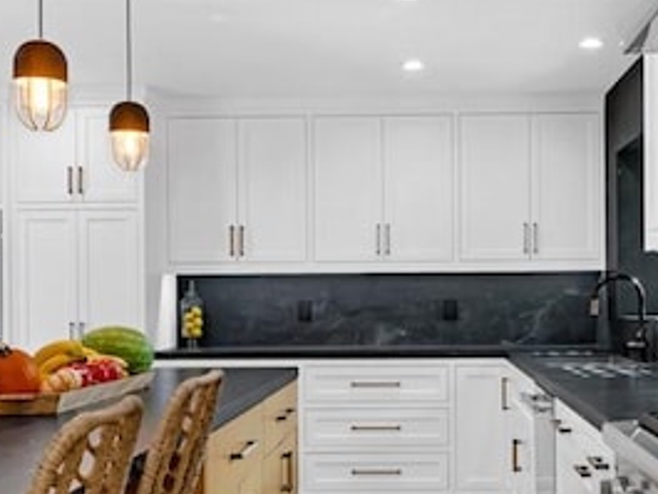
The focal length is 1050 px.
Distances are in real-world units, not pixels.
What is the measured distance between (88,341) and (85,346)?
6cm

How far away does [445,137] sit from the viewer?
5981 mm

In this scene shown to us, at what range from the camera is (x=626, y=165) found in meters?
5.46

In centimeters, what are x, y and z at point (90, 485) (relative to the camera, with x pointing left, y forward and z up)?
(32, 144, -33)

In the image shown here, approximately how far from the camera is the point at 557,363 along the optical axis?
433 cm

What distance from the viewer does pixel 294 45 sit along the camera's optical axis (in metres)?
4.92

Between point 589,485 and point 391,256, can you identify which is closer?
point 589,485

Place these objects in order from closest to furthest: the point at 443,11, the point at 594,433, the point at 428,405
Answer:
the point at 594,433 → the point at 443,11 → the point at 428,405

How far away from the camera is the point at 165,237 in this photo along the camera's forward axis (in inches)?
239

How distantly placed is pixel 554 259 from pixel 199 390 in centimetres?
411

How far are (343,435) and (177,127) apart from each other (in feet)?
6.56

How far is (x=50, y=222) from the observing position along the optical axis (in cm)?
580

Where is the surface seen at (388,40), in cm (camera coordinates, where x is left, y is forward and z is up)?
(-27, 480, 93)

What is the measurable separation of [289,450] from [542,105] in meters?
2.85

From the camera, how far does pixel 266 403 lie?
3484mm

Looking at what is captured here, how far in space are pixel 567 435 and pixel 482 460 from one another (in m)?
2.54

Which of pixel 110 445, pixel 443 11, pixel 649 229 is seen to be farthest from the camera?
pixel 443 11

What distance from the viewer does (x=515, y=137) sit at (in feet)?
19.5

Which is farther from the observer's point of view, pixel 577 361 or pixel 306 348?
pixel 306 348

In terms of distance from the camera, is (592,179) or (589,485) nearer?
(589,485)

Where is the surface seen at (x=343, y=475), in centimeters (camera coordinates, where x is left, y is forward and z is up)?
(-8, 554, -122)

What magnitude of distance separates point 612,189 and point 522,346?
40.7 inches

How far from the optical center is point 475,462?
5483mm
